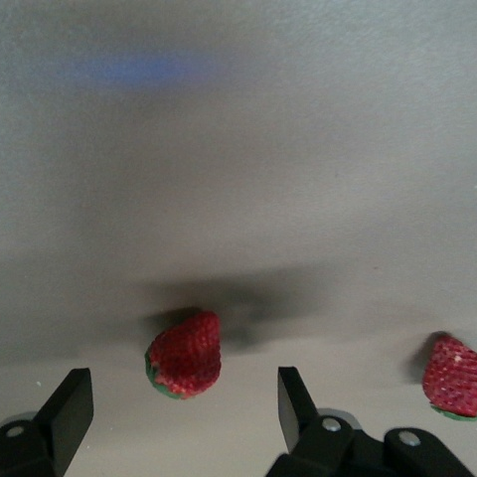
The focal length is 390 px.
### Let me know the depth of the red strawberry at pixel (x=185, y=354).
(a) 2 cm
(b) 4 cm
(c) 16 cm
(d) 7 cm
c

